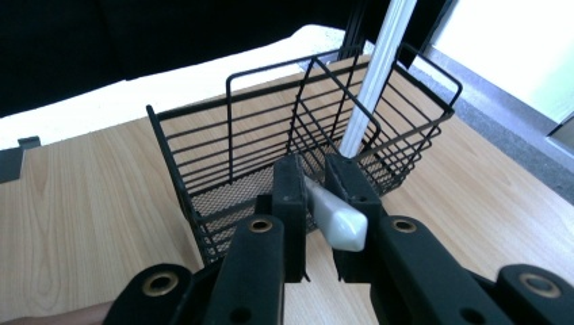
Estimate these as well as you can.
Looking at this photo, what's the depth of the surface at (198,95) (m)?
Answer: approx. 1.297 m
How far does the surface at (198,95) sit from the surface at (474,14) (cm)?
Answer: approx. 139.4 cm
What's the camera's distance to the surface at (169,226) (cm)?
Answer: approx. 27.6 cm
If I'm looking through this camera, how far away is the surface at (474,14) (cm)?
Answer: approx. 144.0 cm
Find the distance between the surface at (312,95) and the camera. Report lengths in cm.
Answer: approx. 41.9 cm
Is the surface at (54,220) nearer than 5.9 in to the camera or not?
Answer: nope
